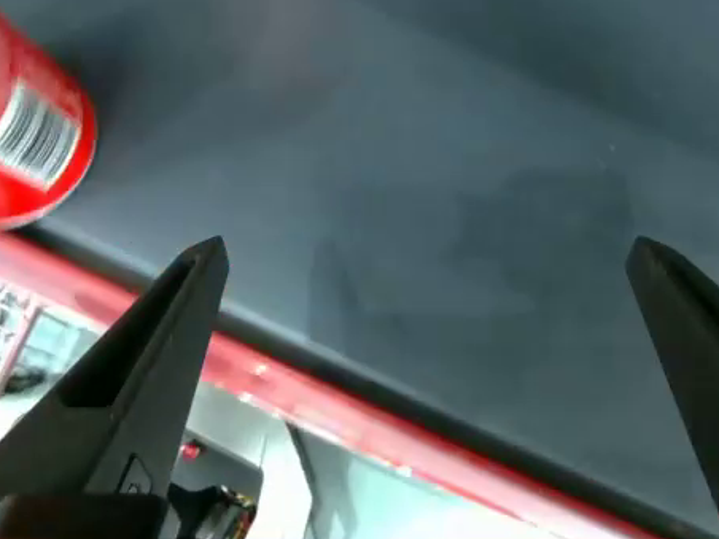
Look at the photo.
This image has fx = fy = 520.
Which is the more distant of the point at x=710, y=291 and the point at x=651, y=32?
point at x=651, y=32
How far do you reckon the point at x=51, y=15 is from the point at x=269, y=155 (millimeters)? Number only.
105
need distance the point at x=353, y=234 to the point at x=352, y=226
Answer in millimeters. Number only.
3
